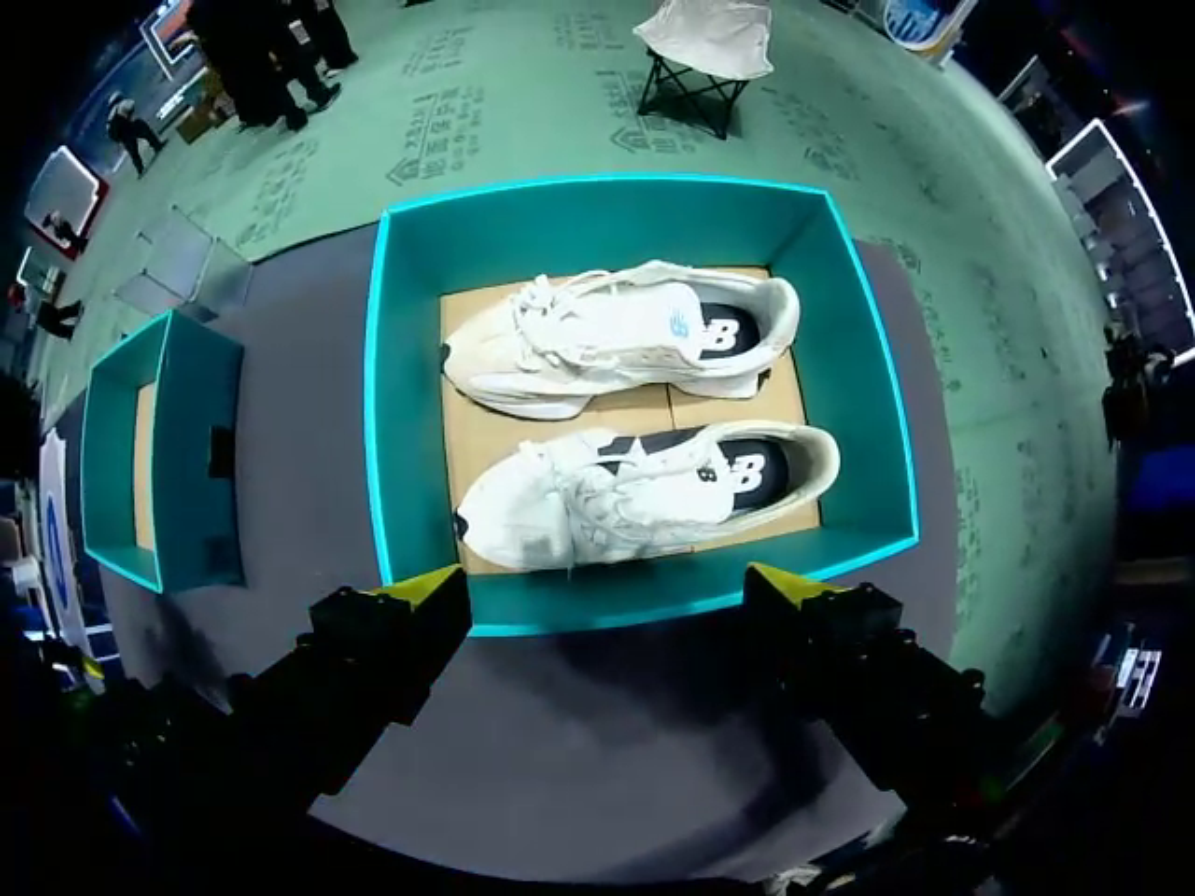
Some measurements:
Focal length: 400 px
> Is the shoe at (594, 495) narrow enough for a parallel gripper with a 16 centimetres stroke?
yes
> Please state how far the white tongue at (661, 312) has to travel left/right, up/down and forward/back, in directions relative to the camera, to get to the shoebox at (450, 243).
left by 17.0 centimetres, up by 7.0 centimetres, forward by 0.8 centimetres
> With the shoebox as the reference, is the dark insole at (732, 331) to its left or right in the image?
right
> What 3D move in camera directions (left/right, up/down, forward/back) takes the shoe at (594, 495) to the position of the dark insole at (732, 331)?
right by 11.8 centimetres, up by 13.0 centimetres, forward by 6.1 centimetres
